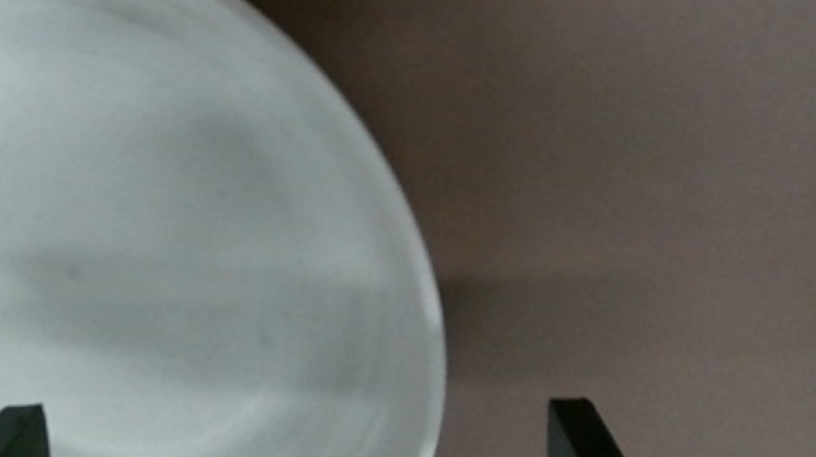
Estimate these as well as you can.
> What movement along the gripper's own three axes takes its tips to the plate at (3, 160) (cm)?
7.7 centimeters to the left, 4.1 centimeters up and 5.4 centimeters forward
